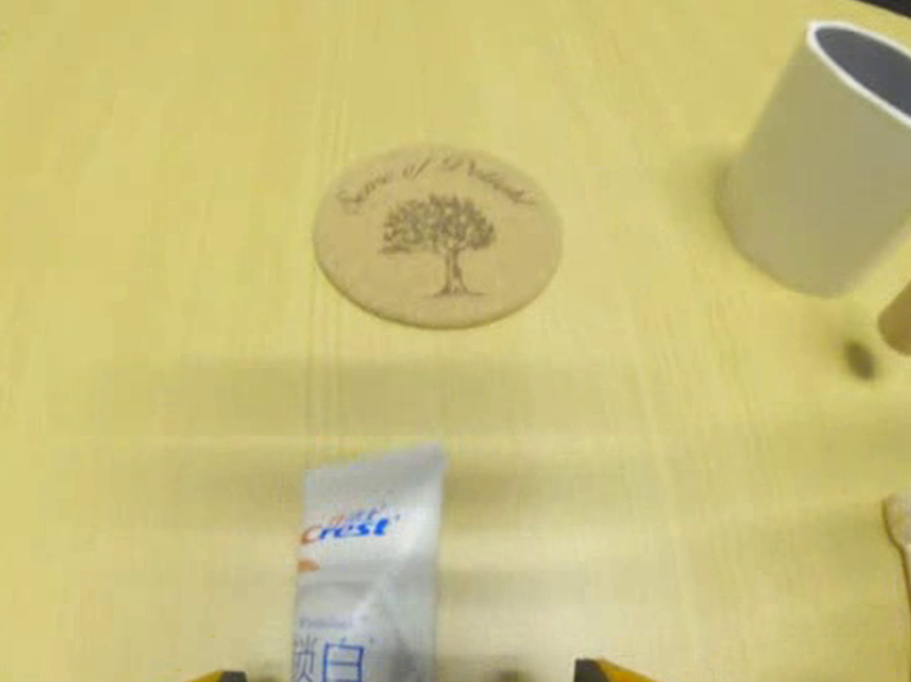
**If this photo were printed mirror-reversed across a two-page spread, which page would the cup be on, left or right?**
Left

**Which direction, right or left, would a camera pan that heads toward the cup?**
Right

